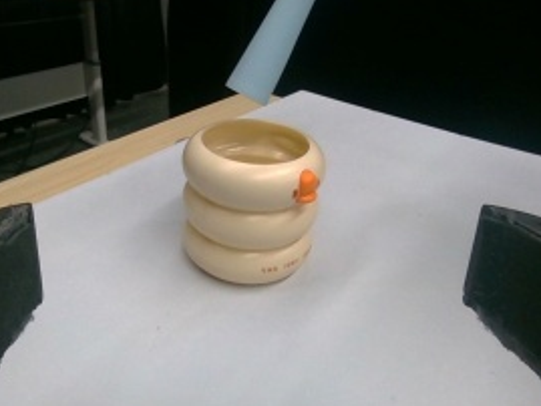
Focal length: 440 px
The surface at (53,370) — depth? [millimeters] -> Roughly 249 mm.
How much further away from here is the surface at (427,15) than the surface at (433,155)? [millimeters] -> Roughly 254 mm.
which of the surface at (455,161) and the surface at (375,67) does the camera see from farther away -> The surface at (375,67).
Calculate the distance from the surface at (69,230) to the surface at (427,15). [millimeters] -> Roughly 747 mm.
